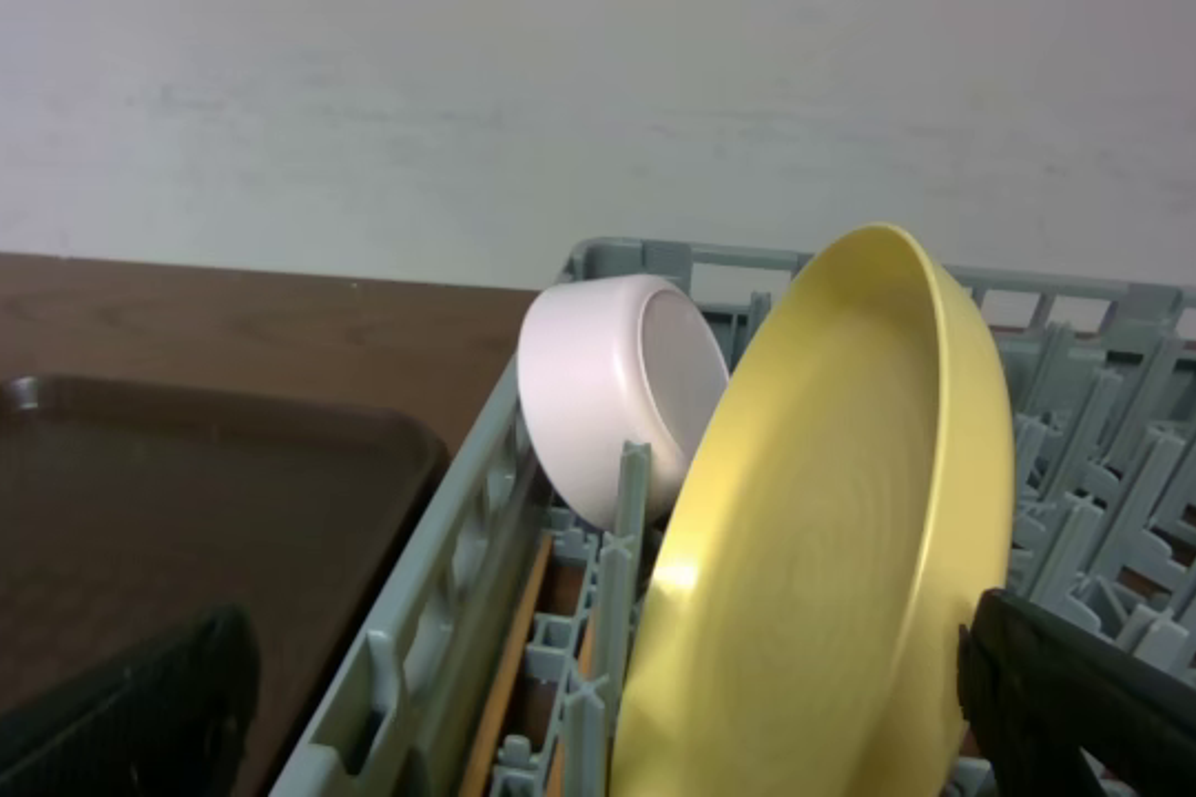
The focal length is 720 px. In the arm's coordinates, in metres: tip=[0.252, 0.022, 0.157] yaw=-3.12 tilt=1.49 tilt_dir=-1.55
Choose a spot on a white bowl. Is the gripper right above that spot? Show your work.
White bowl: pixel (621, 366)
Spot straight below the gripper: below the image
Error right in the image: about 0.008 m
Error up in the image: about 0.185 m
Image right, in the arm's axes = (cos(yaw), sin(yaw)) = (cos(-3.12), sin(-3.12)) = (-1.000, -0.022)
Image up, in the arm's axes = (-sin(yaw), cos(yaw)) = (0.022, -1.000)
Move = error right * image right + error up * image up = 0.008 * (-1.000, -0.022) + 0.185 * (0.022, -1.000) = (-0.004, -0.185) m
Target = tip + move = (0.252, 0.022) + (-0.004, -0.185) = (0.248, -0.163) m
Distance to move = sqrt((-0.004)^2 + (-0.185)^2) = 0.185 m
Lined up (within 0.02 m)? 0.185 >= 0.02, so no
